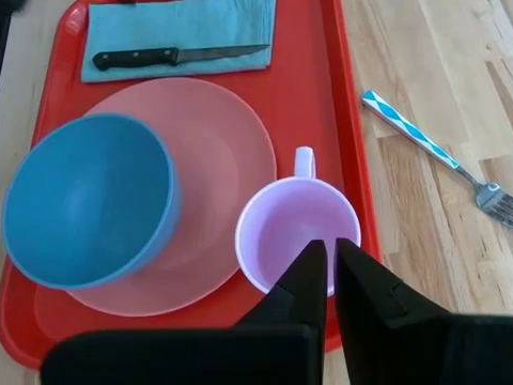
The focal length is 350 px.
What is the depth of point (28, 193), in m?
0.30
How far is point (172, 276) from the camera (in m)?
0.32
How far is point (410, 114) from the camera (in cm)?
36.2
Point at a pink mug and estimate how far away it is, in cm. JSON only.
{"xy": [298, 213], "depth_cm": 29.5}
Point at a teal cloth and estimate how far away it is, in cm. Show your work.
Pixel: (188, 22)
Edges: (86, 43), (273, 34)
Apparent span = √((273 - 86)² + (43 - 34)²) = 187 px
Actual span ≈ 23.7 cm
Depth = focal length × actual span / apparent span = 350 × 23.7 / 187 = 44.4 cm
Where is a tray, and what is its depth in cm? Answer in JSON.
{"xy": [300, 96], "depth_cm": 38.0}
